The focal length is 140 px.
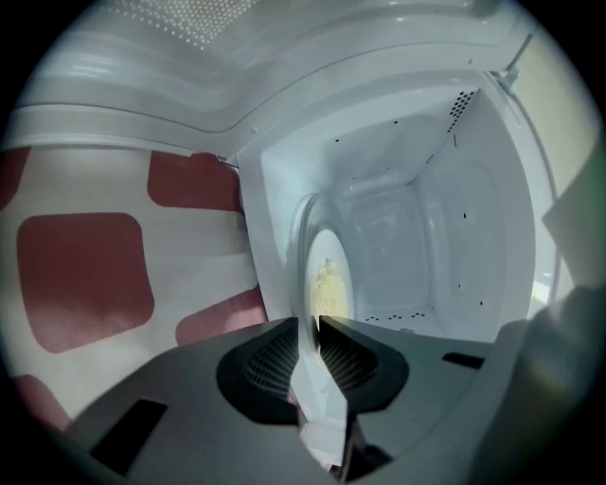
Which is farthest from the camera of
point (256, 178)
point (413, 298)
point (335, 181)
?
point (413, 298)

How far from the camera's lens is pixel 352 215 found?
12.19 inches

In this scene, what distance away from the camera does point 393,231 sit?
0.279 m

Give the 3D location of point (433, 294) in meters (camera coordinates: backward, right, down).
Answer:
(-0.241, 0.279, 0.104)

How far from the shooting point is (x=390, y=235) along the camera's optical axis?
0.927 ft

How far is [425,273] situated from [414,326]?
0.115 metres

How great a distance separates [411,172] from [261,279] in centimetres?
29.2

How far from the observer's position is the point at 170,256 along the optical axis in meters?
0.080

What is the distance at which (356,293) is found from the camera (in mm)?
318

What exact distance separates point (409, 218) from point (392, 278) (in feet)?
0.445

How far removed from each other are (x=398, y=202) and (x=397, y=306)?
23.4 centimetres

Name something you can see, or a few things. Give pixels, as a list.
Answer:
- round white plate (333,236)

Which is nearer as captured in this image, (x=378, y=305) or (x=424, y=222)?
(x=424, y=222)

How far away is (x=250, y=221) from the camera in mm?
114

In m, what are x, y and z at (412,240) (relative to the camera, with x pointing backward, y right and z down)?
(-0.263, 0.229, -0.013)

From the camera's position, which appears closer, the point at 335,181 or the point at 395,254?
the point at 335,181

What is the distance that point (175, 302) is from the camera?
0.078 meters

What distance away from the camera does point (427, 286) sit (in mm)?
254
